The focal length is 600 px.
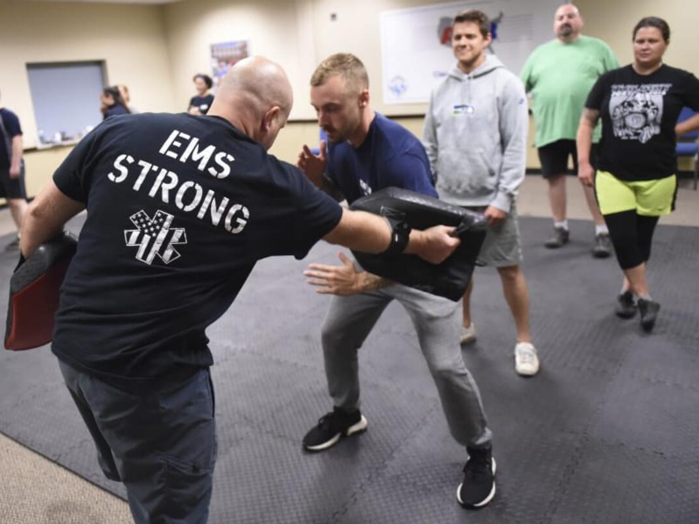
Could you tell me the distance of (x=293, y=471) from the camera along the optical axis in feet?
7.08

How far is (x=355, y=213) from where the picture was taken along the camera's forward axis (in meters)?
1.38

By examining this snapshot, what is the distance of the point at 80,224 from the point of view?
6.37 m

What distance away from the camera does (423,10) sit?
7.40 metres

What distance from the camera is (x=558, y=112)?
14.4 ft

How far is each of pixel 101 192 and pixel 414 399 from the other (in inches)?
68.9

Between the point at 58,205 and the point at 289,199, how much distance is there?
54cm

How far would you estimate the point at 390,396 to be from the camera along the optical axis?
8.62ft

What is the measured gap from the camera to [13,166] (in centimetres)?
524

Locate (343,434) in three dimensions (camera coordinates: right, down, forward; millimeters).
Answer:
(-26, 669, 2323)

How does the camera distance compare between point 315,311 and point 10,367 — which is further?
point 315,311

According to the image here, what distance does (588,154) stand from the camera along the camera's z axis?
3209 millimetres

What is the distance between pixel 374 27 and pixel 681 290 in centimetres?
559

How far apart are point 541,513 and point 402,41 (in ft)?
22.3

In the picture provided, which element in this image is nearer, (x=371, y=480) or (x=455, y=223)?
(x=455, y=223)

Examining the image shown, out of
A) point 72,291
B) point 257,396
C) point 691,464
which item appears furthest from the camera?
point 257,396

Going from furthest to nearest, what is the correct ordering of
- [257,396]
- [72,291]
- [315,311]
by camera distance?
[315,311] → [257,396] → [72,291]

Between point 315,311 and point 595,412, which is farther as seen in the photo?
point 315,311

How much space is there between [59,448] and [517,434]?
1791 mm

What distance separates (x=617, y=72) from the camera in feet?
9.92

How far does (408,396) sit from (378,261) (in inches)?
45.4

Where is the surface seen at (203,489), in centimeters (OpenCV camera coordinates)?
(-33, 52, 137)

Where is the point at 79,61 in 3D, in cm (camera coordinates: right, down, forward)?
(-392, -290, 859)
